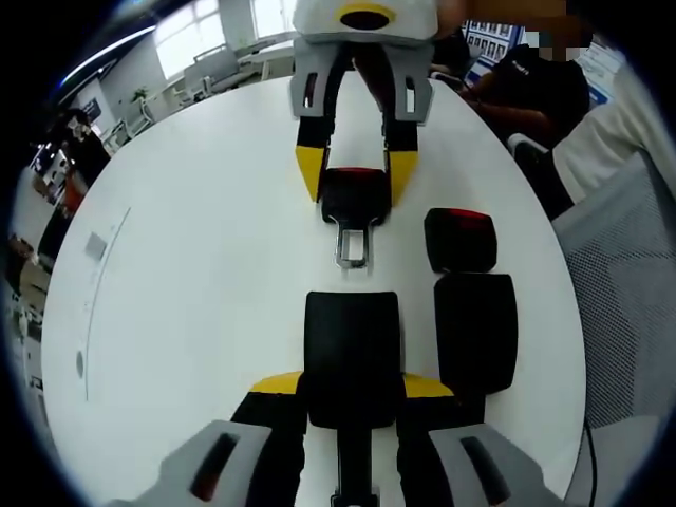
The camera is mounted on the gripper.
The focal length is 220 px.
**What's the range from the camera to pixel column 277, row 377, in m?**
0.093 meters.

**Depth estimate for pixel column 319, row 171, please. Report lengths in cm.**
15.5 centimeters.

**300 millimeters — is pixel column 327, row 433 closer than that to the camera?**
Yes.

